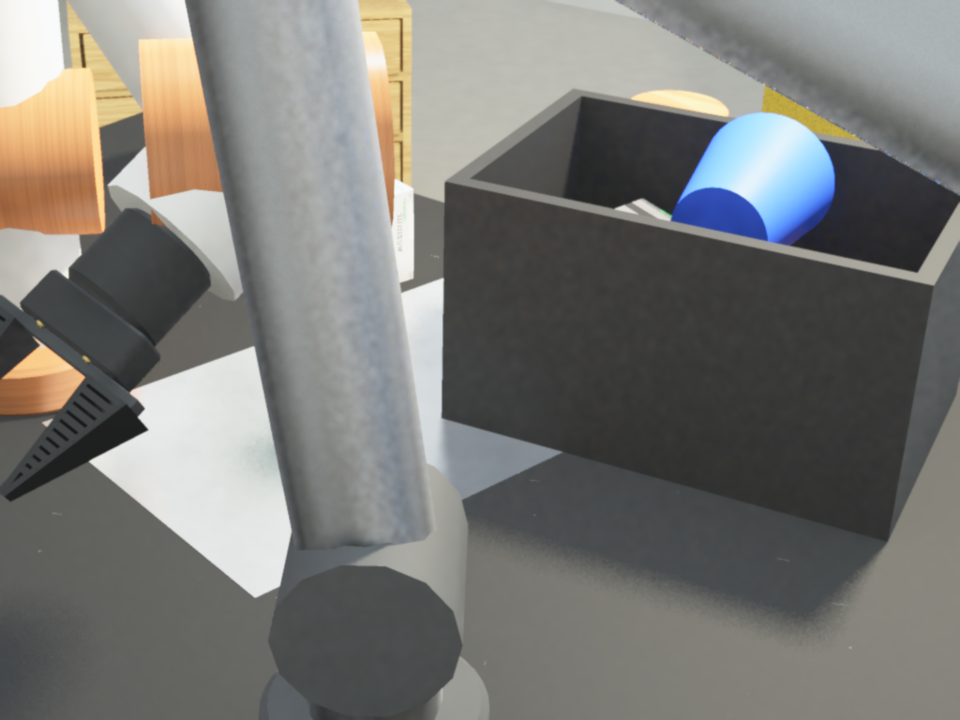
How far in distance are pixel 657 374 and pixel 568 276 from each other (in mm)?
81

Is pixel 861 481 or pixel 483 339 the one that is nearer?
pixel 861 481

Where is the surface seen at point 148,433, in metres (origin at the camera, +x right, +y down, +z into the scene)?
(-0.216, 0.048, 1.030)

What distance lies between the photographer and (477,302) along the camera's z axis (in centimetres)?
100.2

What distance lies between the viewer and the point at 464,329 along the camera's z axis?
3.333 ft

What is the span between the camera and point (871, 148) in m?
1.041

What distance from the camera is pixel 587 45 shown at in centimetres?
474.0

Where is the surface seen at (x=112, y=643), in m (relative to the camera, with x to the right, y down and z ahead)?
(-0.196, 0.151, 0.843)

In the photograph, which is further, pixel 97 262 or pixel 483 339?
pixel 483 339

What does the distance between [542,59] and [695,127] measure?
3.593m

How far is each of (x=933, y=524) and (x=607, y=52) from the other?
3.865 m

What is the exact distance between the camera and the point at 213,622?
2.826ft

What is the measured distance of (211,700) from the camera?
806 millimetres

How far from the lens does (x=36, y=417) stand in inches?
41.14

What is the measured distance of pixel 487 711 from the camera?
29.81 inches

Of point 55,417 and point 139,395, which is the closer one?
point 55,417

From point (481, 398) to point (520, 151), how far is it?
6.51 inches
